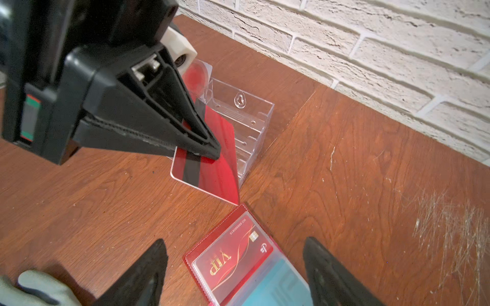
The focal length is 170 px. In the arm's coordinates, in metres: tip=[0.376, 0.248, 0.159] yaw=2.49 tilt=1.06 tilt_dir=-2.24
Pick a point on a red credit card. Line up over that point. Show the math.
Red credit card: at (223, 267)
Spot straight below the gripper: (228, 260)
Offset right in the picture: about -0.007 m
Offset up in the picture: about -0.006 m
Picture right, in the arm's axes = (cos(yaw), sin(yaw)) = (cos(2.49), sin(2.49)) = (-0.795, 0.606)
Picture up, in the arm's axes = (-sin(yaw), cos(yaw)) = (-0.606, -0.795)
Move = offset right * picture right + offset up * picture up = -0.007 * (-0.795, 0.606) + (-0.006) * (-0.606, -0.795) = (0.009, 0.001) m
New position = tip + move = (0.376, 0.248) + (0.009, 0.001) = (0.385, 0.249) m
Length of the move = sqrt(0.009^2 + 0.001^2) = 0.009 m
Lined up before moving (within 0.02 m)? 0.009 < 0.02, so yes
